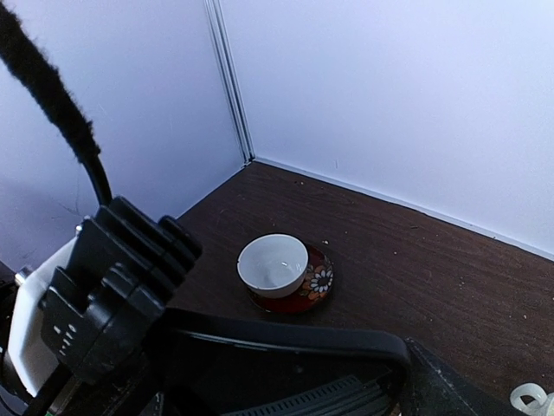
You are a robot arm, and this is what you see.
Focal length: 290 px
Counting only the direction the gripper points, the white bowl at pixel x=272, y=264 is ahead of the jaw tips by 37.0 centimeters.
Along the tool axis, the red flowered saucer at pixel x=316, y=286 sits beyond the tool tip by 33.3 centimeters.
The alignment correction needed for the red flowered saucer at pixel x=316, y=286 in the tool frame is 5.8 centimeters right and 23.7 centimeters down.
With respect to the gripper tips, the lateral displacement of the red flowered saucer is 5.8 centimeters right.
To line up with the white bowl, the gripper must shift left.
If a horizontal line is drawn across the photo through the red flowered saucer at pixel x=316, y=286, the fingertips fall below it.
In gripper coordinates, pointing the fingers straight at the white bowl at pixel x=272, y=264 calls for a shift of 1.9 centimeters left and 21.6 centimeters down.
